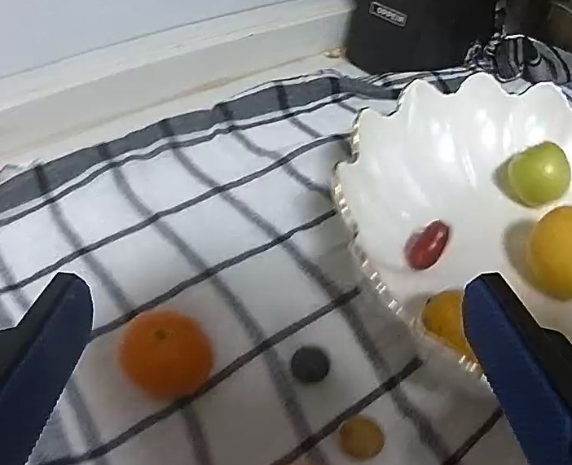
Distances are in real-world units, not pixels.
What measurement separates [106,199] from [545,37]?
0.51 meters

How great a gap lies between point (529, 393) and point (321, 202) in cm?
28.2

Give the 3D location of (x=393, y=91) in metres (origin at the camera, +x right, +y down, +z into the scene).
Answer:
(0.100, -0.127, 0.440)

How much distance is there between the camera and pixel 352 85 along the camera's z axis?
1.454 feet

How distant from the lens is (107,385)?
0.25 meters

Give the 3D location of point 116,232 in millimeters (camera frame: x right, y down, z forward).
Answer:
(-114, 2, 325)

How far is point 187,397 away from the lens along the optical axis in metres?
0.25

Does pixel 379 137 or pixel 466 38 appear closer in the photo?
pixel 379 137

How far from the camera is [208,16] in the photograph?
421 millimetres

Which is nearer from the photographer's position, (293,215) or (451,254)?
(451,254)

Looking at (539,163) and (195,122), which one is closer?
(539,163)

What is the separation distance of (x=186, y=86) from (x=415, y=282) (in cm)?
27.2

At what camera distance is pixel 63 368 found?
0.312 feet

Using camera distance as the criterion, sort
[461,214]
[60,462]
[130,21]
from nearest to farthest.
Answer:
[60,462], [461,214], [130,21]

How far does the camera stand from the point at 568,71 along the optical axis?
1.545 feet

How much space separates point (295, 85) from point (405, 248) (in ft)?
0.65

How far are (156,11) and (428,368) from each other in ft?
1.14

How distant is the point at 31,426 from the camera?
7.8cm

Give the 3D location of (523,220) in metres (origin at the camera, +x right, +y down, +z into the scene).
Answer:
(0.174, -0.003, 0.341)

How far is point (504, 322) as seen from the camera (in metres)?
0.09

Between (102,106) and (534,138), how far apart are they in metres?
0.36

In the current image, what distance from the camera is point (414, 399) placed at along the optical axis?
10.13 inches

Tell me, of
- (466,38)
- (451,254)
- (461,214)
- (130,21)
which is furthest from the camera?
(466,38)
